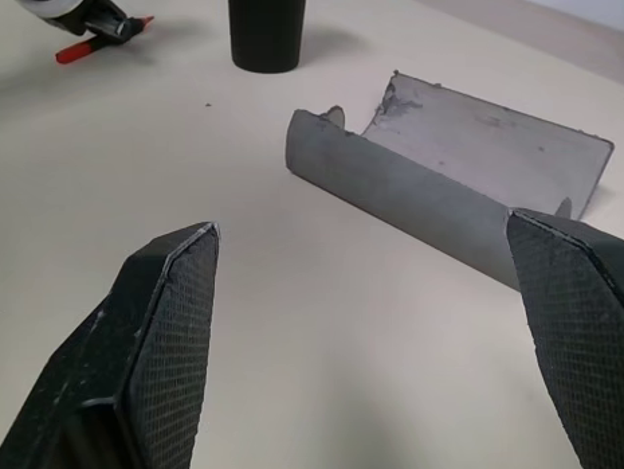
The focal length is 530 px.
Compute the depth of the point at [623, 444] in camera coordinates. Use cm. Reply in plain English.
From where the picture was taken, the point at [623, 444] is about 6.6cm away.
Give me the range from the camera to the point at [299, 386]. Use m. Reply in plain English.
The point at [299, 386] is at a depth of 0.197m.
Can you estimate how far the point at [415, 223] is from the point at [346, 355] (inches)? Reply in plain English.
The Euclidean distance from the point at [346, 355] to the point at [415, 223] measures 3.4in.
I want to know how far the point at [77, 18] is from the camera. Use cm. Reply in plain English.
The point at [77, 18] lies at roughly 41.7cm from the camera.
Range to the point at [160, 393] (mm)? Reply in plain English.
The depth of the point at [160, 393] is 67mm.
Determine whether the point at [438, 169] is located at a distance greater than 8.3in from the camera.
yes
